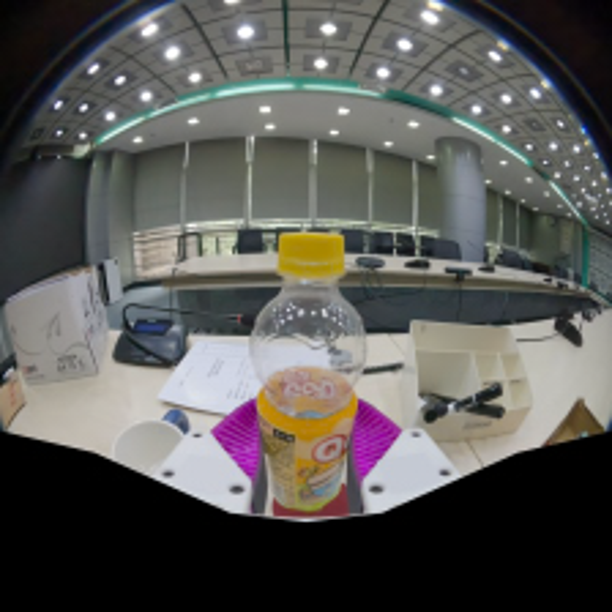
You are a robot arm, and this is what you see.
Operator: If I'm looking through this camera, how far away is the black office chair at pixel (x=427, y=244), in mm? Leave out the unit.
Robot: 5535
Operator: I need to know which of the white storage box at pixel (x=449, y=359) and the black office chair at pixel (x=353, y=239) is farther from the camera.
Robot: black office chair
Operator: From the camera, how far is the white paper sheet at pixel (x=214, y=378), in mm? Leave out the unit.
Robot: 390
